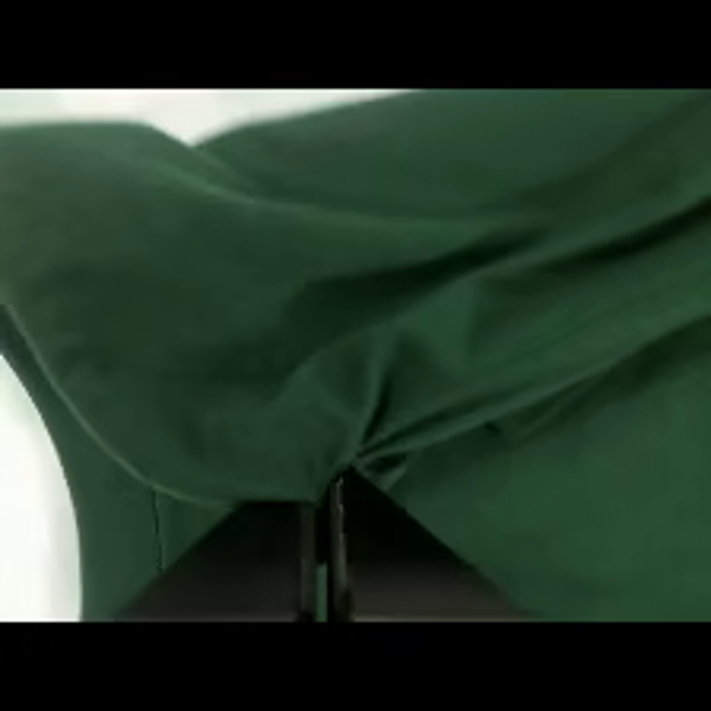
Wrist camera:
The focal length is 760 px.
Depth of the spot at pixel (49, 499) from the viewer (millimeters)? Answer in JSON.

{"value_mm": 212}

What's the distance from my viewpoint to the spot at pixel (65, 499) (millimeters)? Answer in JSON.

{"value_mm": 212}

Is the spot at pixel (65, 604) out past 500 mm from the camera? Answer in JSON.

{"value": false}

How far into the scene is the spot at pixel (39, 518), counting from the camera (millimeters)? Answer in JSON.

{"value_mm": 212}

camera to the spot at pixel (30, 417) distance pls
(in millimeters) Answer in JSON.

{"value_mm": 207}

